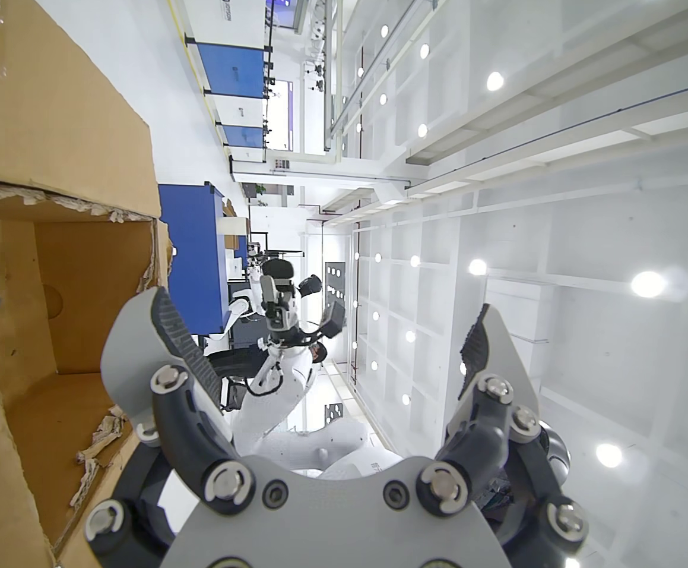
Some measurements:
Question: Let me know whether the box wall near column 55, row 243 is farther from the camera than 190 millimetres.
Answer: yes

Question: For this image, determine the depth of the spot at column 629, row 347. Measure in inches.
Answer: Somewhere near 176.7 inches.

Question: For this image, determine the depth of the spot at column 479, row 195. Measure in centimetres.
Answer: Maybe 709.6 centimetres.

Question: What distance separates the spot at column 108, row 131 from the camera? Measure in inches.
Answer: Roughly 10.1 inches from the viewpoint.

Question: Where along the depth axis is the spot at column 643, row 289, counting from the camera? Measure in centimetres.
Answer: Roughly 433.4 centimetres from the viewpoint.

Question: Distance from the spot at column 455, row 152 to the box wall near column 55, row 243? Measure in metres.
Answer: Estimated: 8.248 metres.

